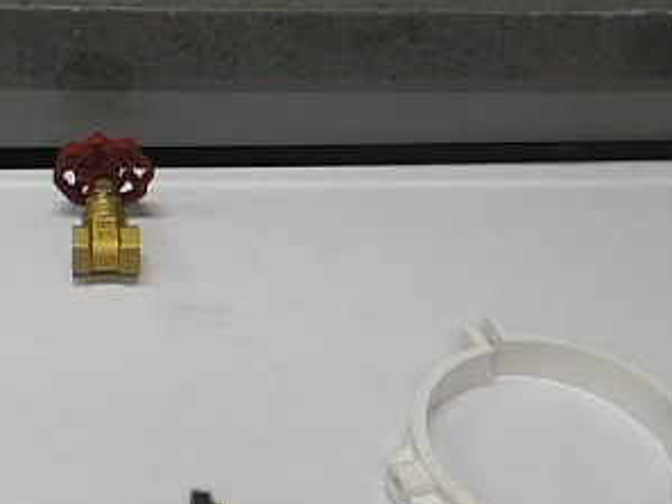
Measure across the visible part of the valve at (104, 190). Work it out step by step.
Actual size ≈ 7.2 cm
Opposite edges: (104, 134), (104, 272)
Size in pixels = 272 - 134 = 138 px
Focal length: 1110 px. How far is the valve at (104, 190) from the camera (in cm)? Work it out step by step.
Distance = focal length · actual size / size in pixels = 1110 · 7.2 / 138 = 57.9 cm
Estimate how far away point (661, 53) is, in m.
0.60
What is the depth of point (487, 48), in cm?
59.1
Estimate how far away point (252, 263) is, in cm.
56.5
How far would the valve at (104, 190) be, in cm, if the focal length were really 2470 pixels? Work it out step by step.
Distance = focal length · actual size / size in pixels = 2470 · 7.2 / 138 = 128.9 cm
